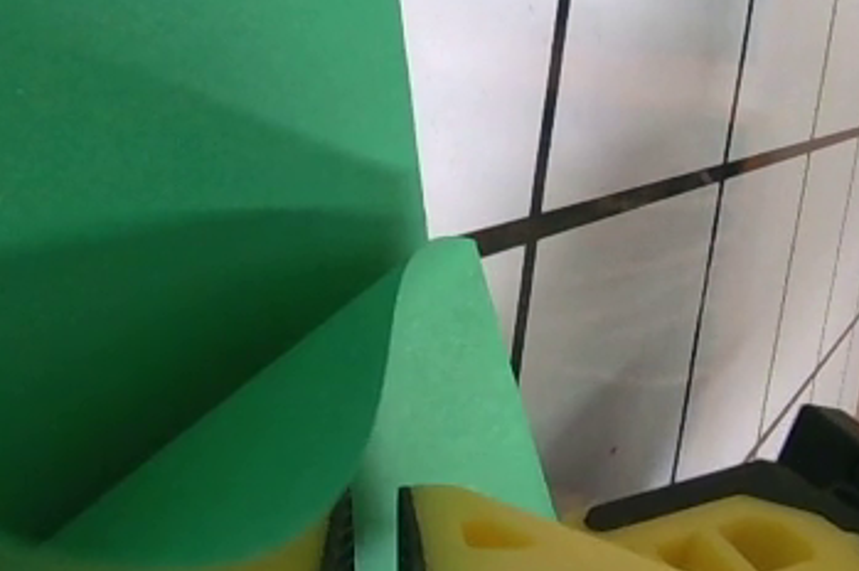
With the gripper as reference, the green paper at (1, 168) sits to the left.
